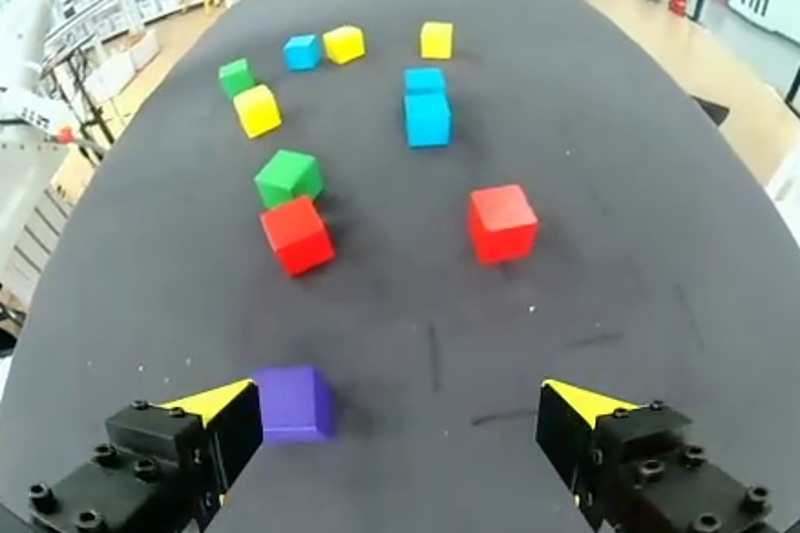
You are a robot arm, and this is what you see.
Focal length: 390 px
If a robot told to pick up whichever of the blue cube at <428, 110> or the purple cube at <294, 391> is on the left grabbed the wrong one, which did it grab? the blue cube
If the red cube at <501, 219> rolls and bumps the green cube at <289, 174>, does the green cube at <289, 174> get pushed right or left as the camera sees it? left
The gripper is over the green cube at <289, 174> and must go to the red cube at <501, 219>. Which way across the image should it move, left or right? right
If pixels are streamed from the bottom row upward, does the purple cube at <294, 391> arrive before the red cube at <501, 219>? yes
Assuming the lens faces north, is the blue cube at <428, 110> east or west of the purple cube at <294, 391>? east
